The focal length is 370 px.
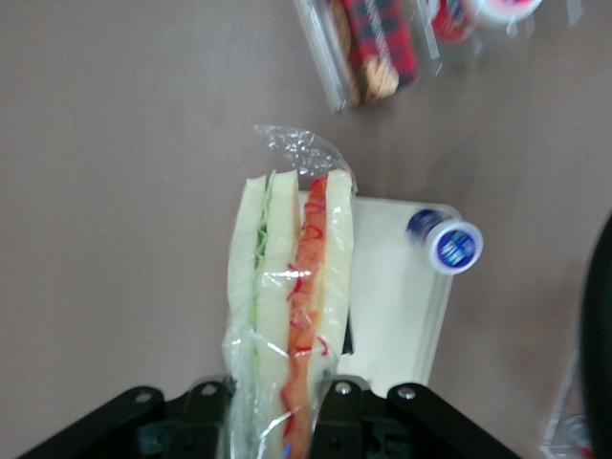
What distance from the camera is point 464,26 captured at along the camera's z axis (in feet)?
0.93

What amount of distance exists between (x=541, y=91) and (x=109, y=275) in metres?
0.55

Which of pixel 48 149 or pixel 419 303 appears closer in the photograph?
pixel 48 149

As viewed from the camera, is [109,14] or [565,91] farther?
[565,91]

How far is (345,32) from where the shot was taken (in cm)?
31.0

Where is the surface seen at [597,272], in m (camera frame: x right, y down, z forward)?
(0.140, 0.020, 0.178)

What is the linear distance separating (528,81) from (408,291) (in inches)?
11.16

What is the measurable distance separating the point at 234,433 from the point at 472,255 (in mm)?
330

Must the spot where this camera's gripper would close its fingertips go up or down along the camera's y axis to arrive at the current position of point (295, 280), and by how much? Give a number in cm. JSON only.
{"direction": "up", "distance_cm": 3.5}

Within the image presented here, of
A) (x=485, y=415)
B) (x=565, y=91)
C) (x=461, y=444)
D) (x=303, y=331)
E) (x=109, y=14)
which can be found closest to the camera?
(x=461, y=444)

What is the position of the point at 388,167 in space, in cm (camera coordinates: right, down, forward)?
(9.2, -7.3, 43.2)

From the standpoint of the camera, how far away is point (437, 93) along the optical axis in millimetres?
412

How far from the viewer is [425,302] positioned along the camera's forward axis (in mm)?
483

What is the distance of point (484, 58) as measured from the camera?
0.41m

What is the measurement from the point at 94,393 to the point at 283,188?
479mm

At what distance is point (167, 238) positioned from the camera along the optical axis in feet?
1.42

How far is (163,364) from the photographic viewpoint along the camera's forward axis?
1.570 ft

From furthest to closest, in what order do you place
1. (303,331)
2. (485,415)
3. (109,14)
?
(485,415) > (109,14) > (303,331)

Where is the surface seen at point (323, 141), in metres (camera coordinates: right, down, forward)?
(0.015, -0.098, 0.405)

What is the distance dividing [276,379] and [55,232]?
41.7cm

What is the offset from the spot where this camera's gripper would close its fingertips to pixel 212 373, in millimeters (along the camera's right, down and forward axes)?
(-120, 138, 333)

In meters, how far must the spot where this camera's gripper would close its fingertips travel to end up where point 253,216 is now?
0.06

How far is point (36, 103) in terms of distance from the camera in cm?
38.0

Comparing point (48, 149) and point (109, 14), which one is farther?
point (48, 149)

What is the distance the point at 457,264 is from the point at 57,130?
0.44 metres

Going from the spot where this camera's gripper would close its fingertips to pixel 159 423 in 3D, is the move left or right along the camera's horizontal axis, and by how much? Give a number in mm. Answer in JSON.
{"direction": "left", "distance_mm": 31}

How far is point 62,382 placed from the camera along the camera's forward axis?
47.4 centimetres
